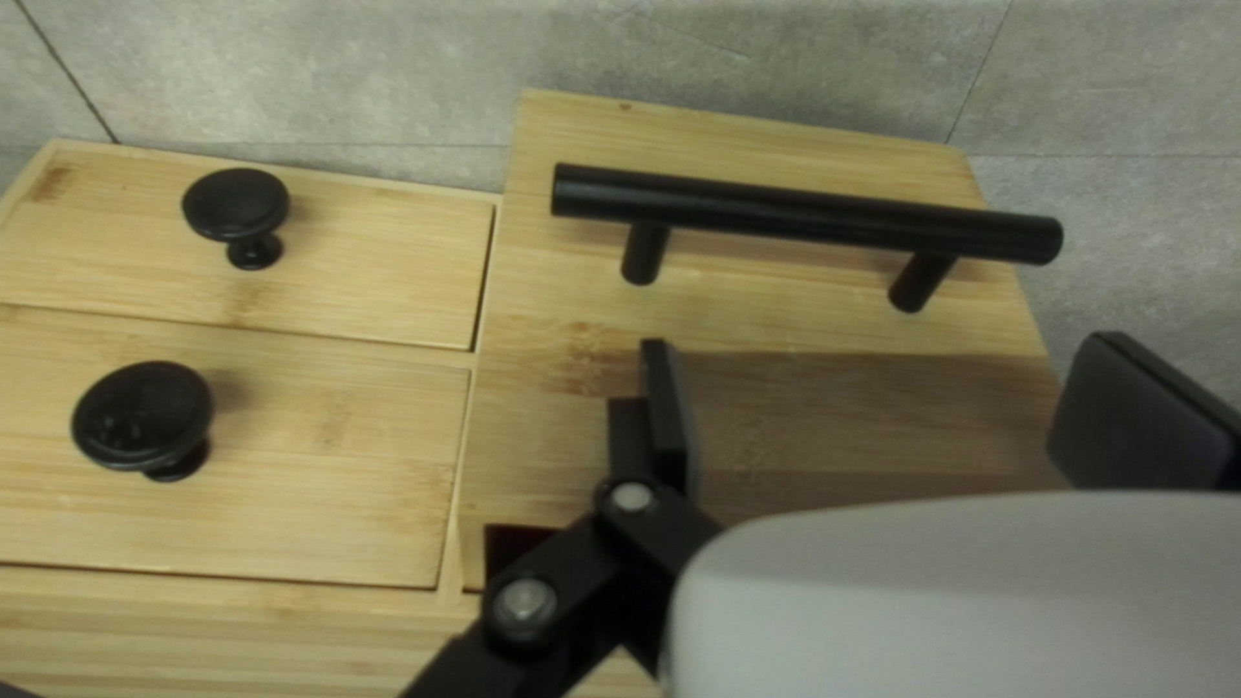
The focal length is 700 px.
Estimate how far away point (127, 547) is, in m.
0.17
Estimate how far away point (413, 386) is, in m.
0.21
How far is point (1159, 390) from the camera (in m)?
0.12
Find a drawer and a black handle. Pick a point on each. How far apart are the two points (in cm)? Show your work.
Drawer: pixel (312, 503), depth ≈ 18.2 cm
Black handle: pixel (139, 425), depth ≈ 16.5 cm
Offset in the image plane ≈ 4.0 cm
Depth offset = 18.2 - 16.5 = 1.7 cm
Distance = √(offset in the image plane² + depth offset²) = √(4.0² + 1.7²) = 4.3 cm
